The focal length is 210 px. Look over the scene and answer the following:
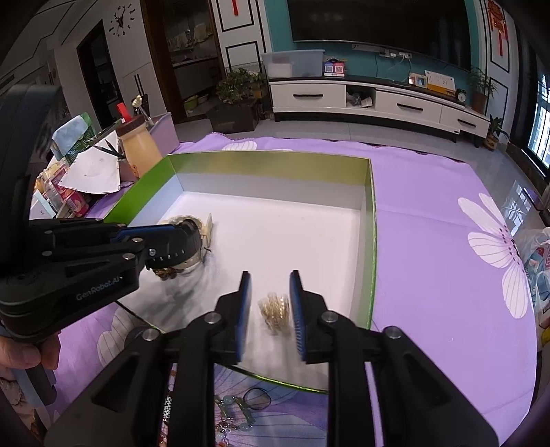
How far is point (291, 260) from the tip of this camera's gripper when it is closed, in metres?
0.08

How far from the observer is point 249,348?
15.3cm

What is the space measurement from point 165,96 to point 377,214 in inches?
106.44

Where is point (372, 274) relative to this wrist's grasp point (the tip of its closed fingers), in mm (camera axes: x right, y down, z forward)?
(56, -8, -20)

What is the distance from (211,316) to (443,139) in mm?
2092

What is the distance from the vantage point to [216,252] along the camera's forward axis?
230mm

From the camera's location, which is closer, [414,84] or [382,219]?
[382,219]

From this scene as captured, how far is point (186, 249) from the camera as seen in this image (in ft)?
0.56

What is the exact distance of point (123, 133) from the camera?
0.28 m

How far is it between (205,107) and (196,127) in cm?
92.3

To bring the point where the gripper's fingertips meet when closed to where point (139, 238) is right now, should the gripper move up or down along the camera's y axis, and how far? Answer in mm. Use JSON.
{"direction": "up", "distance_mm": 27}

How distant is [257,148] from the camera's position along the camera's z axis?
0.40 meters

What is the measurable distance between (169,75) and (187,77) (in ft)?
1.98

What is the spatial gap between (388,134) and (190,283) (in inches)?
66.37

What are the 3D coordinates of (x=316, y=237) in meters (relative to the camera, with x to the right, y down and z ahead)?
(0.049, 0.015, 0.225)

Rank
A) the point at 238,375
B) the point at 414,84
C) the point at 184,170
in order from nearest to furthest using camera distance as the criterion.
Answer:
the point at 238,375 < the point at 184,170 < the point at 414,84

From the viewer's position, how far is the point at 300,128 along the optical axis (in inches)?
60.84

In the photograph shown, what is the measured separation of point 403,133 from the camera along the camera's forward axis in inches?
53.42

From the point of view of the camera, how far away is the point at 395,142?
1260mm

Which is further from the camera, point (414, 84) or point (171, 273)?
point (414, 84)

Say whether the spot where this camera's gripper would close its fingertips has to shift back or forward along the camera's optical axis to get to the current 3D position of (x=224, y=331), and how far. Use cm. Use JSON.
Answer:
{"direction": "back", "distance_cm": 5.7}

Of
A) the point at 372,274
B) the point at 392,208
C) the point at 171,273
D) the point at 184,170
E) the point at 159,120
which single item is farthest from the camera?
the point at 159,120

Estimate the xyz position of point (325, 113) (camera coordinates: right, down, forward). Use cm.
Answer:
(43.6, -90.4, 152.4)

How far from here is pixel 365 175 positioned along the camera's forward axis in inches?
8.07

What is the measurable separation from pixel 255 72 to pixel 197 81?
5.581 feet

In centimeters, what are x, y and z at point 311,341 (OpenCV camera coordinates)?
(1.4, 4.3, 6.7)

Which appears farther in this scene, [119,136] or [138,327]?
[119,136]
